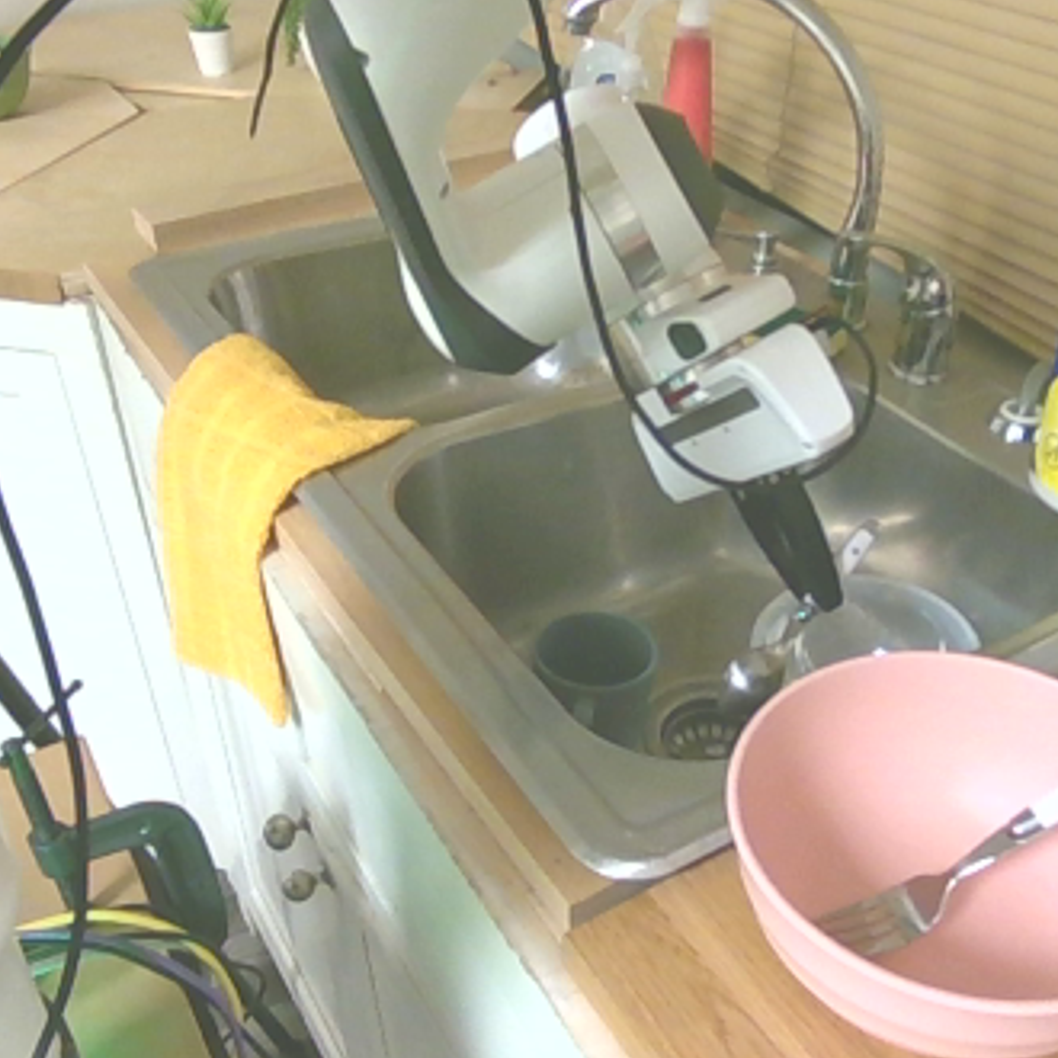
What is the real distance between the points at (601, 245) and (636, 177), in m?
0.038
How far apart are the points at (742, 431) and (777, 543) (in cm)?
8.9
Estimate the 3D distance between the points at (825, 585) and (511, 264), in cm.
29.6
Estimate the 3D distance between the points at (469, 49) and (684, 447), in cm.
35.7
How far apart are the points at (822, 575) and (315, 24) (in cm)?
44.9
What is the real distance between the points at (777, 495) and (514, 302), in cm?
21.8
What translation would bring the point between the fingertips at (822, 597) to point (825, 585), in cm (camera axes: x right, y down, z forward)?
0.0, -0.8, -1.0
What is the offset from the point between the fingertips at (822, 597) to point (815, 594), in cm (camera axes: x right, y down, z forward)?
-0.7, -0.2, -1.3
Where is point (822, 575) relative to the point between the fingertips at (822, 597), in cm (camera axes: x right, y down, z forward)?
-0.2, -1.5, -1.2
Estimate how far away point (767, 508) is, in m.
0.789
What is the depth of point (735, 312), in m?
0.705
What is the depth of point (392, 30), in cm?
49.4
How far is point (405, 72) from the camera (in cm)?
51.1
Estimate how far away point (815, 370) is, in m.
0.708
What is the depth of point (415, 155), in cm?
55.8
